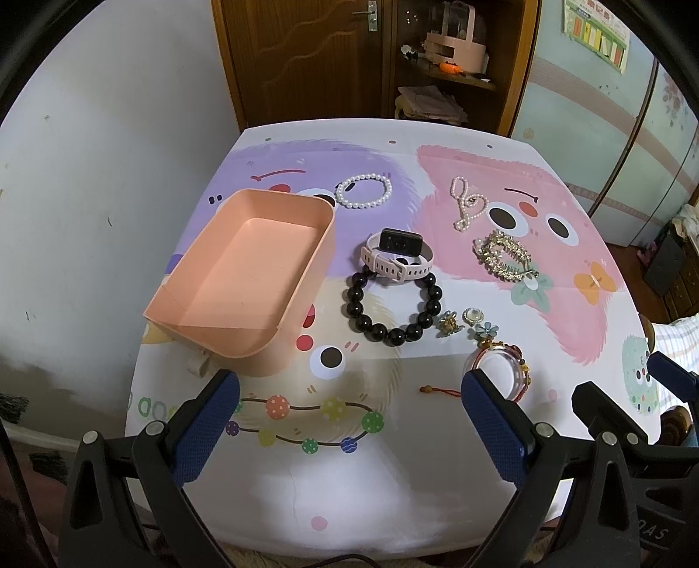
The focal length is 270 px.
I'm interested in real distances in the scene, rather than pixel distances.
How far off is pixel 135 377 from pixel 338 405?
0.697 ft

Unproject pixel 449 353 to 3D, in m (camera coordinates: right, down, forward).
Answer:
(0.088, 0.050, 0.220)

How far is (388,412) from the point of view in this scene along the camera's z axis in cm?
19.6

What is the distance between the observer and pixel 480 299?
0.25m

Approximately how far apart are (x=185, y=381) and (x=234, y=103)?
1.62 metres

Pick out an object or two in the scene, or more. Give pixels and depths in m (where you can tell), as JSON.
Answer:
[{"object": "pearl chain", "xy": [468, 203]}, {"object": "gold hair clip", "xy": [503, 256], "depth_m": 0.275}, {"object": "empty pink box", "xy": [245, 271], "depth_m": 0.266}, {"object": "table", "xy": [393, 481], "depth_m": 0.167}, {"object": "white pearl bracelet", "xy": [363, 191]}, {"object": "pink smartwatch", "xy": [396, 258]}]

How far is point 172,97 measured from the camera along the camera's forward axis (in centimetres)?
66.0

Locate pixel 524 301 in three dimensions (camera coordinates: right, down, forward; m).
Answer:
(0.189, 0.006, 0.244)

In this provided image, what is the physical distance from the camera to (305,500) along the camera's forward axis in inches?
6.27

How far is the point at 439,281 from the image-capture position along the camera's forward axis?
25.8cm

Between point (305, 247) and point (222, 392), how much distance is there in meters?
0.21

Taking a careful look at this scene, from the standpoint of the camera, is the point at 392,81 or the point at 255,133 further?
the point at 392,81

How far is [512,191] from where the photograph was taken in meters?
0.35

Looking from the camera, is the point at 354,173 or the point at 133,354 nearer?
the point at 354,173

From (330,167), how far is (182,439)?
1.260 feet

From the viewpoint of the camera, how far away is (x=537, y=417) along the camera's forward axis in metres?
0.18

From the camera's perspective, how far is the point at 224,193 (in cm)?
34.5

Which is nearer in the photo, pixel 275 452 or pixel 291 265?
pixel 275 452
